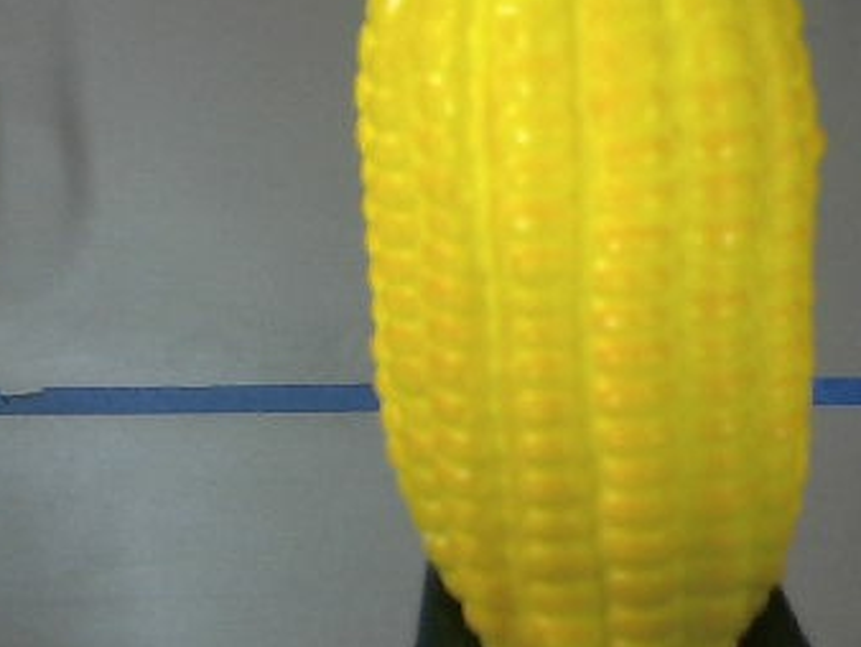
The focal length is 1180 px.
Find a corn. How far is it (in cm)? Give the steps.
Pixel: (594, 143)
Edges: (373, 314), (811, 314)
Apparent size = 811 − 373 = 438 px
True size ≈ 4.9 cm
Depth = focal length × true size ÷ apparent size = 1180 × 4.9 ÷ 438 = 13.2 cm
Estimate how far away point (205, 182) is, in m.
0.408
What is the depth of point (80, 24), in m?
0.402
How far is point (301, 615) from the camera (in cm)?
42.6
